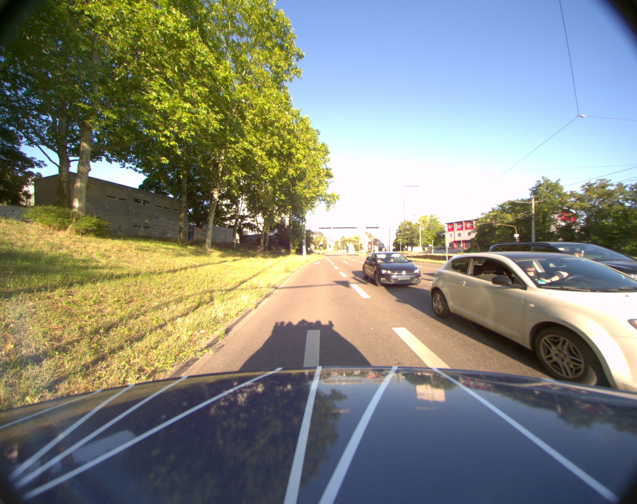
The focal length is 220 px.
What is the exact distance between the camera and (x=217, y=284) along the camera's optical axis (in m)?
9.84

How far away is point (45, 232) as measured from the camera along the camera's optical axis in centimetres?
968

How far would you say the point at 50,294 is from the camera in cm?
509

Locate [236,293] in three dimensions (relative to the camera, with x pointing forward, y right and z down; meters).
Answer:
(8.08, -3.00, 1.40)

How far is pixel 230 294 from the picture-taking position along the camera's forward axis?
341 inches

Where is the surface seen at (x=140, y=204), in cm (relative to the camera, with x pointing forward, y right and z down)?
(2615, -2098, -584)

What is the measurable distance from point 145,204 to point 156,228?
10.2ft

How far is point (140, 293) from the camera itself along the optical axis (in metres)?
6.64

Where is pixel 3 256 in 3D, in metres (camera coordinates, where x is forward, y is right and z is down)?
(6.26, -8.85, 0.05)

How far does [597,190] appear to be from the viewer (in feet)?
112

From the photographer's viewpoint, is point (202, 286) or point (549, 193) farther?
point (549, 193)

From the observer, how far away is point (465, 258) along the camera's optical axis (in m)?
32.6

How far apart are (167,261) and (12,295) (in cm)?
752

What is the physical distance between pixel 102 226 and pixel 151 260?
3463mm

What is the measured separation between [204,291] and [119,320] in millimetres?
3576

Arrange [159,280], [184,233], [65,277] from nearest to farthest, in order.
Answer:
[65,277], [159,280], [184,233]

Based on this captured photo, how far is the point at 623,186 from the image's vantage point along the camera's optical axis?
118ft

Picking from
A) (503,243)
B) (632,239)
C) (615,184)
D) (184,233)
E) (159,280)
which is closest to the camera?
(159,280)

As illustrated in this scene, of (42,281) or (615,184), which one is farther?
(615,184)

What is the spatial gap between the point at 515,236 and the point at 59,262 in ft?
213

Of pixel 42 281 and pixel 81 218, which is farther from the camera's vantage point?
pixel 81 218

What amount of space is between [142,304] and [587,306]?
841 centimetres

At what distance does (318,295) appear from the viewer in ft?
28.4
